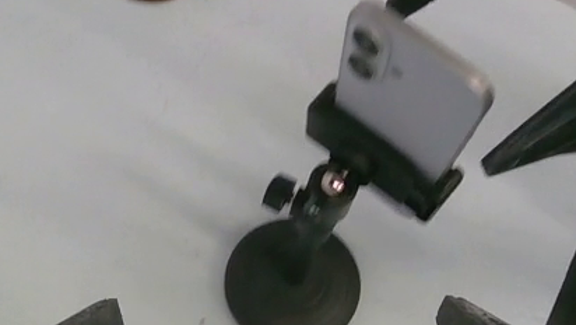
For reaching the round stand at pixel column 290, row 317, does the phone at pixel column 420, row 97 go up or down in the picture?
down
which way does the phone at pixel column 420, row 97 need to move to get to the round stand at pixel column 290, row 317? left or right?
left
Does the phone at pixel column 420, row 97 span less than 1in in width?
no
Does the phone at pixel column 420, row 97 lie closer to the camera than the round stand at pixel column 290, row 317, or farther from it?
closer
